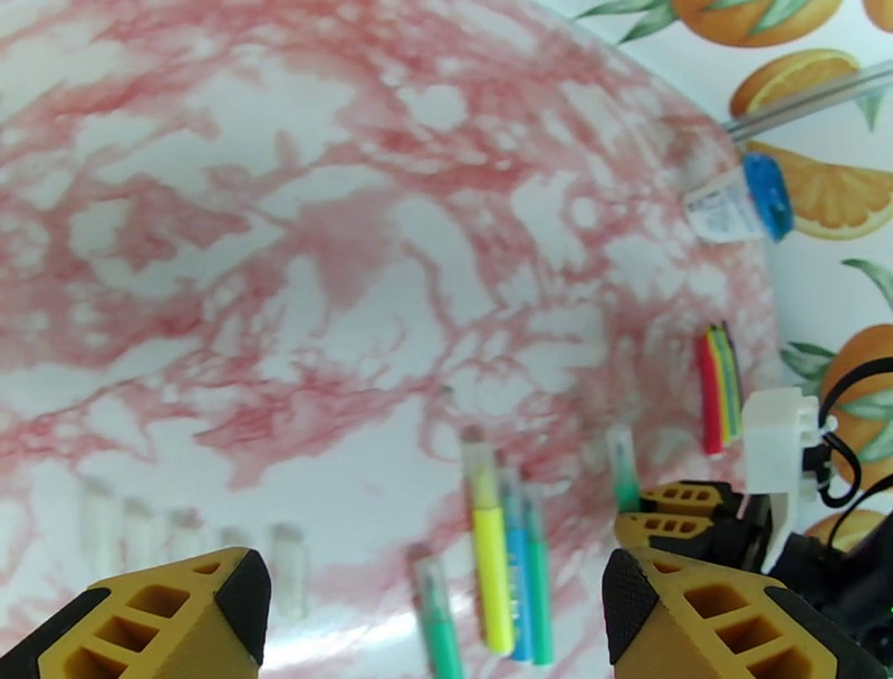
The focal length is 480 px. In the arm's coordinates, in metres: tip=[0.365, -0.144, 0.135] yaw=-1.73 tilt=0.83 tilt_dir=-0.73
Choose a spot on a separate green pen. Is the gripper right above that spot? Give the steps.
Separate green pen: pixel (441, 640)
Spot straight below the gripper: (293, 500)
Offset right in the picture: about 0.074 m
Offset up in the picture: about -0.080 m
Picture right, in the arm's axes = (cos(yaw), sin(yaw)) = (cos(-1.73), sin(-1.73)) = (-0.159, -0.987)
Picture up, in the arm's axes = (-sin(yaw), cos(yaw)) = (0.987, -0.159)
Move = offset right * picture right + offset up * picture up = 0.074 * (-0.159, -0.987) + (-0.080) * (0.987, -0.159) = (-0.091, -0.060) m
Target = tip + move = (0.365, -0.144) + (-0.091, -0.060) = (0.274, -0.204) m
Distance to move = sqrt((-0.091)^2 + (-0.060)^2) = 0.109 m
Lined up (within 0.02 m)? 0.109 >= 0.02, so no
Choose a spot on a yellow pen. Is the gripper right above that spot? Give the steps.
Yellow pen: pixel (488, 522)
Spot straight below the gripper: (293, 500)
Offset right in the picture: about 0.101 m
Offset up in the picture: about -0.015 m
Picture right, in the arm's axes = (cos(yaw), sin(yaw)) = (cos(-1.73), sin(-1.73)) = (-0.159, -0.987)
Picture up, in the arm's axes = (-sin(yaw), cos(yaw)) = (0.987, -0.159)
Move = offset right * picture right + offset up * picture up = 0.101 * (-0.159, -0.987) + (-0.015) * (0.987, -0.159) = (-0.031, -0.097) m
Target = tip + move = (0.365, -0.144) + (-0.031, -0.097) = (0.334, -0.241) m
Distance to move = sqrt((-0.031)^2 + (-0.097)^2) = 0.102 m
Lined up (within 0.02 m)? 0.102 >= 0.02, so no
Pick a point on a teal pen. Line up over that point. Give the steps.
Teal pen: pixel (537, 550)
Spot straight below the gripper: (293, 500)
Offset right in the picture: about 0.137 m
Offset up in the picture: about -0.037 m
Picture right, in the arm's axes = (cos(yaw), sin(yaw)) = (cos(-1.73), sin(-1.73)) = (-0.159, -0.987)
Picture up, in the arm's axes = (-sin(yaw), cos(yaw)) = (0.987, -0.159)
Move = offset right * picture right + offset up * picture up = 0.137 * (-0.159, -0.987) + (-0.037) * (0.987, -0.159) = (-0.058, -0.129) m
Target = tip + move = (0.365, -0.144) + (-0.058, -0.129) = (0.307, -0.273) m
Distance to move = sqrt((-0.058)^2 + (-0.129)^2) = 0.141 m
Already lined up (within 0.02 m)? 0.141 >= 0.02, so no
